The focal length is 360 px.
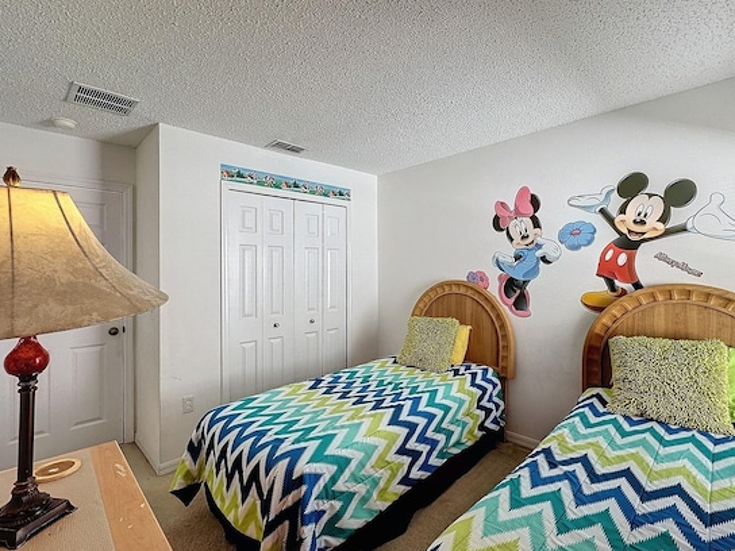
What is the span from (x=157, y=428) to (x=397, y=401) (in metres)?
1.73

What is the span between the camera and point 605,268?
7.79 feet

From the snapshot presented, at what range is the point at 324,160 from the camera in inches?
133

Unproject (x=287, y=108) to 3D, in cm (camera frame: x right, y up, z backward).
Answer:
(-50, 106, -232)

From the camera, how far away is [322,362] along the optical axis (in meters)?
3.57

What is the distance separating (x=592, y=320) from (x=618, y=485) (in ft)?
4.61

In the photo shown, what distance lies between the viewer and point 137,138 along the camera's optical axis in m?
2.85

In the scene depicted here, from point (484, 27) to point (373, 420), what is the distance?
6.29ft

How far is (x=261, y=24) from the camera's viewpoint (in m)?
1.56

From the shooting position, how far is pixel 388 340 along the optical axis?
3.88m

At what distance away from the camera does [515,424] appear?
9.26ft

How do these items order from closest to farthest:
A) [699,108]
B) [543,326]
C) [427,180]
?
[699,108]
[543,326]
[427,180]

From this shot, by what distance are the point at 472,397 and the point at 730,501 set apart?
4.38ft

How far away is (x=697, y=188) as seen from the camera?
6.68 ft

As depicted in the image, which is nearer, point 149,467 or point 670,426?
point 670,426

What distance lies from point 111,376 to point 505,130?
11.8ft

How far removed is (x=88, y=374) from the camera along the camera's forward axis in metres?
2.90

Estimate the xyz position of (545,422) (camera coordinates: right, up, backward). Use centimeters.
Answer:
(134, -110, -267)

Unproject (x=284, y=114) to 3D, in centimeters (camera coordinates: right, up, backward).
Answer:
(-53, 106, -240)

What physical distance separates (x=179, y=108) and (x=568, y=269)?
111 inches

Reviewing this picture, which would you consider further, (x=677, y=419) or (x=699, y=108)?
(x=699, y=108)

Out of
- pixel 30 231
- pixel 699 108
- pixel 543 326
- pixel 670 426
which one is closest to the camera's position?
pixel 30 231

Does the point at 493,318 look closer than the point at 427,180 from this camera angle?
Yes
